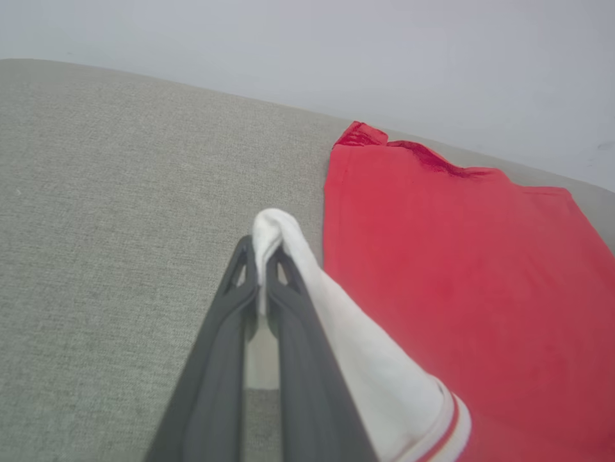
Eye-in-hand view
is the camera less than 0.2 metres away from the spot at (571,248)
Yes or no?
no

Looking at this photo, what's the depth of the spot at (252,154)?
approximately 0.312 metres

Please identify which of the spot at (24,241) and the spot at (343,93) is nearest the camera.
the spot at (24,241)

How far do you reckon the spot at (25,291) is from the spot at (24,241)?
approximately 0.039 metres

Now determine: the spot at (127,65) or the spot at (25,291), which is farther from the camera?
the spot at (127,65)

